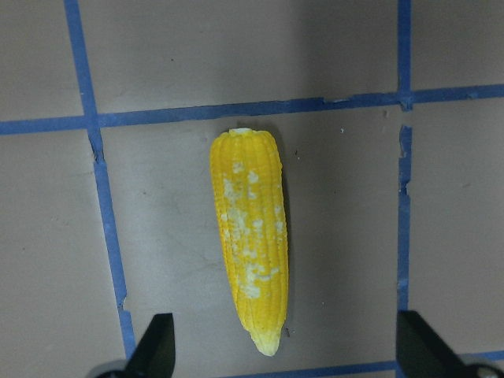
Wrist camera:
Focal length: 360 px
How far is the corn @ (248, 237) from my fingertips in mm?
92 mm
